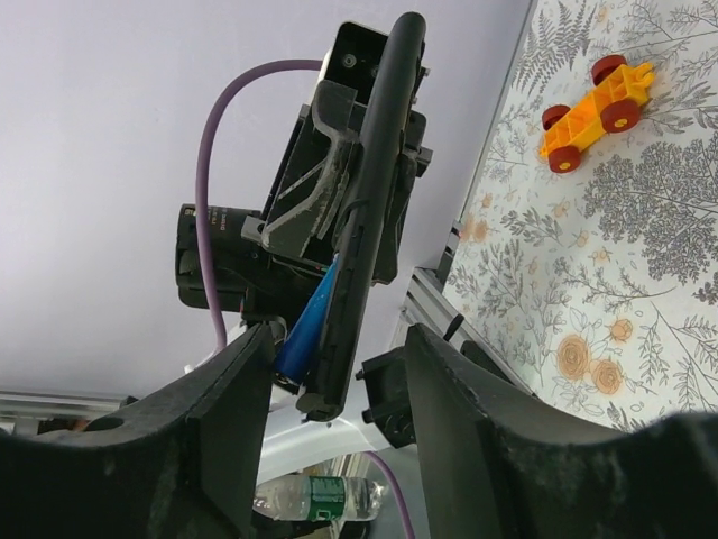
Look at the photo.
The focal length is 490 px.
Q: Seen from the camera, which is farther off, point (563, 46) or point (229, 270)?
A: Point (563, 46).
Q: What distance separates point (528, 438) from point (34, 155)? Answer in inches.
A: Estimated: 27.7 inches.
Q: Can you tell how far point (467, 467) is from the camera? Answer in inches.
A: Estimated at 3.1 inches.
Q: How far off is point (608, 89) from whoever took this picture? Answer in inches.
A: I'd estimate 16.0 inches.
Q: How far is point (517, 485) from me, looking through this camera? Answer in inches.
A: Approximately 2.2 inches.
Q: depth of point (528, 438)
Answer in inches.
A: 2.4 inches.
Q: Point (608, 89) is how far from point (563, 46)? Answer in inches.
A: About 5.2 inches, straight-line.
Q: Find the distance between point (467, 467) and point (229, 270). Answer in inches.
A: Looks like 10.1 inches.
